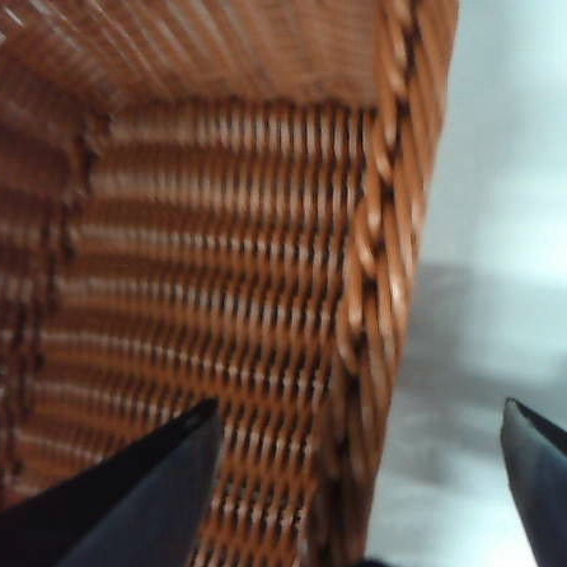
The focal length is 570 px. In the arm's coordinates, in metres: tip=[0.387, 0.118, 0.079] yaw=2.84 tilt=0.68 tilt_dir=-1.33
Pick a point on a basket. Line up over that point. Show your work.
Basket: at (190, 178)
Going straight down, the gripper lands at: (427, 415)
Offset right in the image ≈ -0.080 m
Offset up in the image ≈ 0.083 m
Image right, in the arm's axes = (cos(yaw), sin(yaw)) = (cos(2.84), sin(2.84)) = (-0.955, 0.297)
Image up, in the arm's axes = (-sin(yaw), cos(yaw)) = (-0.297, -0.955)
Move = offset right × image right + offset up × image up = -0.080 × (-0.955, 0.297) + 0.083 × (-0.297, -0.955) = (0.052, -0.103) m
Goal = tip + move = (0.387, 0.118) + (0.052, -0.103) = (0.439, 0.015) m
Length of the move = √(0.052² + (-0.103)²) = 0.115 m
Lined up before the move (within 0.02 m)? 0.115 ≥ 0.02, so no
